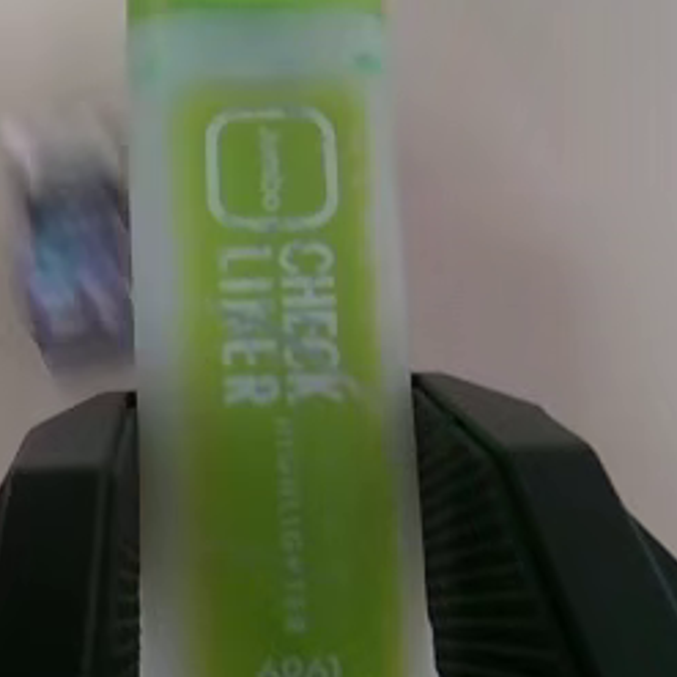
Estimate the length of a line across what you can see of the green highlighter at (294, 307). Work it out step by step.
Physical span ~ 2.2 cm
Opposite edges: (138, 316), (401, 301)
Span in the image = sqrt((401 - 138)**2 + (316 - 301)**2) = 263 px
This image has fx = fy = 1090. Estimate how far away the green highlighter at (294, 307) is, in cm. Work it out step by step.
Distance from the camera = focal length * physical span / span in the image = 1090 * 2.2 / 263 = 9.1 cm
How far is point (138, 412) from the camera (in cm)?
9.3
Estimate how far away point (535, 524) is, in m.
0.068
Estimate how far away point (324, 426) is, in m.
0.089
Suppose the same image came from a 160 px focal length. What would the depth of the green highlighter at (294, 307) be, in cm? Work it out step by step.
Distance from the camera = focal length * physical span / span in the image = 160 * 2.2 / 263 = 1.3 cm
